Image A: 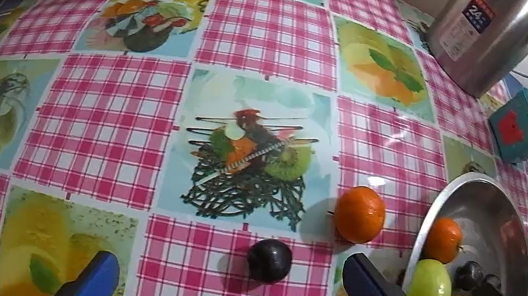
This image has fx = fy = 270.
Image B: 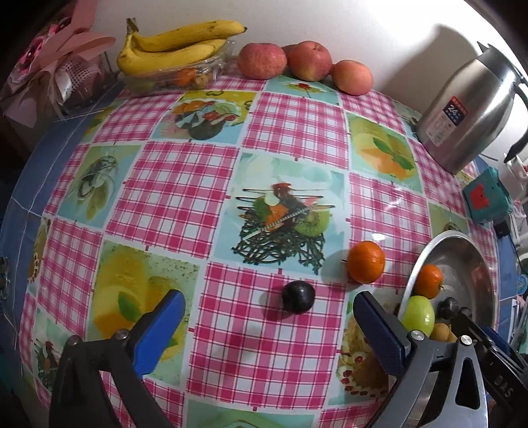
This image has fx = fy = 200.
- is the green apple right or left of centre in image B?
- right
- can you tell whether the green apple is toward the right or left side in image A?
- right
